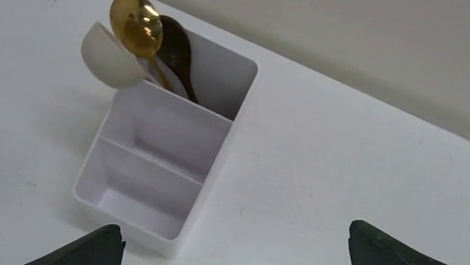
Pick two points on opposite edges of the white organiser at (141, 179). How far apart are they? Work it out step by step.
True span ≈ 10.6 cm
Edges: (109, 111), (215, 161)
Span in the image = √((215 - 109)² + (161 - 111)²) = 117 px
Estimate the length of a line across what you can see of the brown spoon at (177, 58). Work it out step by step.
True span ≈ 2.3 cm
Edges: (162, 61), (191, 57)
Span in the image = √((191 - 162)² + (61 - 57)²) = 29 px
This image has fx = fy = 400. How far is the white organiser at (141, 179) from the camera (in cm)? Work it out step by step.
Distance = focal length · true span / span in the image = 400 · 10.6 / 117 = 36.2 cm
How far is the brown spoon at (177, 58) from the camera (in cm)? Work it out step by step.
Distance = focal length · true span / span in the image = 400 · 2.3 / 29 = 31.7 cm
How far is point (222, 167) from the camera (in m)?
0.42
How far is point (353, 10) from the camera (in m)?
0.42
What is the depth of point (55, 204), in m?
0.37
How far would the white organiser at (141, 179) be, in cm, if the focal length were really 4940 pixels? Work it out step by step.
Distance = focal length · true span / span in the image = 4940 · 10.6 / 117 = 447.6 cm
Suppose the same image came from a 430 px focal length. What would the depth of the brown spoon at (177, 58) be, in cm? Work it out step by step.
Distance = focal length · true span / span in the image = 430 · 2.3 / 29 = 34.1 cm
